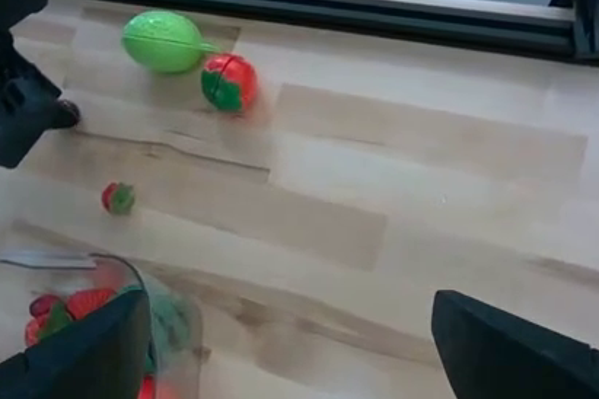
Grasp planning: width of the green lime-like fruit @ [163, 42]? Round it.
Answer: 7 centimetres
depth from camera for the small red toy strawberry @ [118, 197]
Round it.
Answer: 39 centimetres
